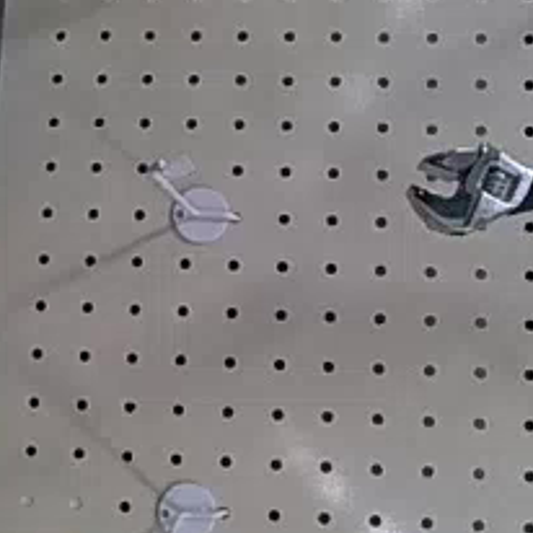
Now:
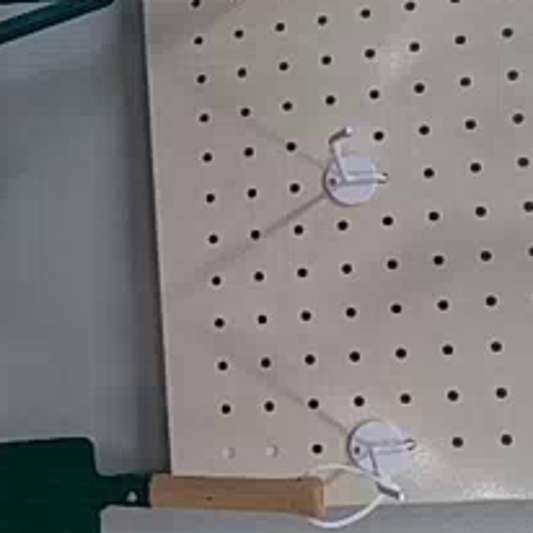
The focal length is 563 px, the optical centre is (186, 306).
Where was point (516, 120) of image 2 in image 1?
[379, 176]
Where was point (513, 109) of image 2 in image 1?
[378, 164]
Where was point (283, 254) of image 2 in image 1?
[117, 287]
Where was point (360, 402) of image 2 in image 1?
[177, 460]
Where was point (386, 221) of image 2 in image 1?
[232, 265]
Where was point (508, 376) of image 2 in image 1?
[335, 450]
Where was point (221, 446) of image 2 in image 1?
[19, 493]
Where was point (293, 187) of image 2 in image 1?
[138, 214]
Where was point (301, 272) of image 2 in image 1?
[133, 309]
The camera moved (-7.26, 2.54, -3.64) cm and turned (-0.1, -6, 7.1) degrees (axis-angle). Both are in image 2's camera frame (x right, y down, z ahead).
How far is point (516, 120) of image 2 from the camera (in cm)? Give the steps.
Match in image 1: (379, 176)
Lens distortion: small
Without the rotation = (379, 176) rotated by (0.1, 6, -7.1) degrees = (429, 142)
Shift in x = 429 − 516 = -87 px
Pixels from centre = 429 − 186 = 243 px
Depth = (focal length × move right − pixels from centre × move ahead) / shift = (563 × (-7.26) − 243 × (-3.64)) / (-87) = (-4087.38 − (-884.52)) / (-87) = -3202.86 / (-87) = 36.8 cm
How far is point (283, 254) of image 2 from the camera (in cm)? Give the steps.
Match in image 1: (117, 287)
Lens distortion: small
Without the rotation = (117, 287) rotated by (0.1, 6, -7.1) degrees = (174, 291)
Shift in x = 174 − 283 = -109 px
Pixels from centre = 174 − 186 = -12 px
Depth = (focal length × move right − pixels from centre × move ahead) / shift = (563 × (-7.26) − (-12) × (-3.64)) / (-109) = (-4087.38 − 43.68) / (-109) = -4131.06 / (-109) = 37.9 cm
